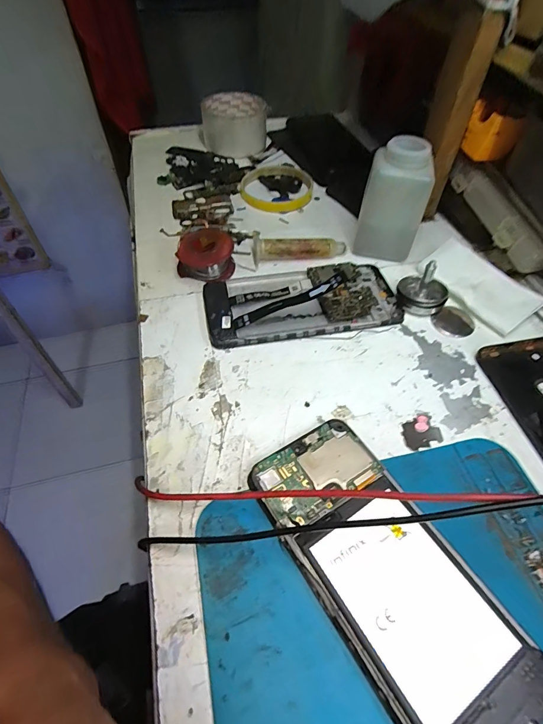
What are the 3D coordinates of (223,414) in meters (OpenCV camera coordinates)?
(-0.032, 0.035, 0.252)

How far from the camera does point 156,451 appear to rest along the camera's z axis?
0.775 ft

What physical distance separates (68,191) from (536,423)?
132.2 cm

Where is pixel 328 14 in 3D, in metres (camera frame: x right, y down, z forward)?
(0.074, -0.451, 0.491)

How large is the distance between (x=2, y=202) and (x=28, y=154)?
0.193 meters

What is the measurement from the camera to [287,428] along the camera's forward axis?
0.245 metres

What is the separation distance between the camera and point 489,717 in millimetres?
156

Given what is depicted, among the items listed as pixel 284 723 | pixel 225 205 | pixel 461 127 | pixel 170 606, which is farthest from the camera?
pixel 225 205

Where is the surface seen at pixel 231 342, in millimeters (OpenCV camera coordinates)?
(-30, -15, 285)

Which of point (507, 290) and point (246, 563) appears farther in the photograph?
point (507, 290)

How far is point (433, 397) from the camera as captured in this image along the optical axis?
0.265 m

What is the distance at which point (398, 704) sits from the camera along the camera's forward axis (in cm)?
15.9

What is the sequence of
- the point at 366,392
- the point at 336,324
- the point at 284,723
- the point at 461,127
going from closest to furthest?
the point at 284,723
the point at 366,392
the point at 336,324
the point at 461,127

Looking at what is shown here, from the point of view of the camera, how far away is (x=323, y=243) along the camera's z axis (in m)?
0.352

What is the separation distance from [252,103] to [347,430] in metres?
0.453

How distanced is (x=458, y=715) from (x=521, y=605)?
0.197 feet

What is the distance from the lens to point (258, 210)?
0.413 meters

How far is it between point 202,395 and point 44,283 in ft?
4.500

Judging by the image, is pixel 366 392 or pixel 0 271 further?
pixel 0 271

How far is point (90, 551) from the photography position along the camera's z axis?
103.7cm

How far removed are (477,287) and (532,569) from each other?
0.215 m

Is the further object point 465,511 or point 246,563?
point 246,563

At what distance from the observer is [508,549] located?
0.203 m
